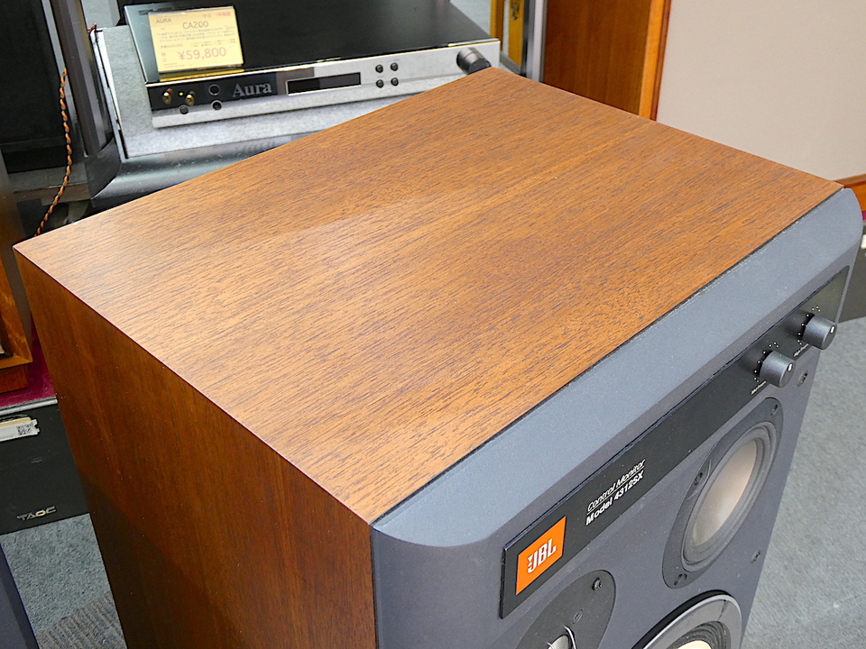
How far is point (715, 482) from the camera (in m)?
0.50
